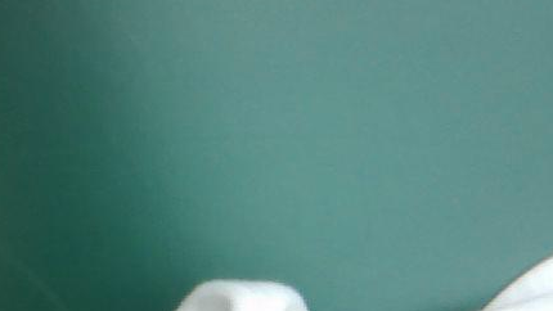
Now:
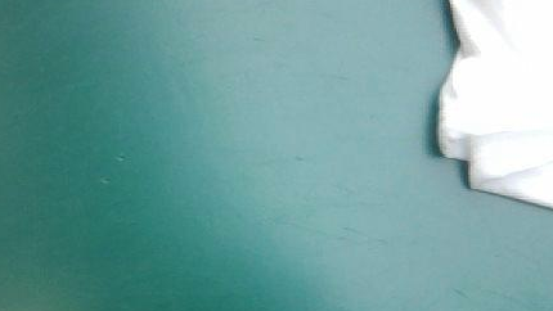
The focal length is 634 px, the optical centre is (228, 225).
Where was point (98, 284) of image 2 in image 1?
out of view
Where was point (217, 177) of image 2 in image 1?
out of view
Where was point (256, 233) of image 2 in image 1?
out of view
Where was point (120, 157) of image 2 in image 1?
out of view
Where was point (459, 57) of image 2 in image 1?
out of view
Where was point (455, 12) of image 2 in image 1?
out of view
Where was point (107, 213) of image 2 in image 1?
out of view
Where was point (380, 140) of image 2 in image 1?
out of view
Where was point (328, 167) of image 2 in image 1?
out of view
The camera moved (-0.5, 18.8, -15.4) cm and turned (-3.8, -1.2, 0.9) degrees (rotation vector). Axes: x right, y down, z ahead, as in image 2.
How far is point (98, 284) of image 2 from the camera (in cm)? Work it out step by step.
In image 1: out of view, so can't triangulate
Depth ≈ 31.6 cm
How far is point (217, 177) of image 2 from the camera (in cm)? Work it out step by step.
In image 1: out of view, so can't triangulate
Depth ≈ 31.5 cm
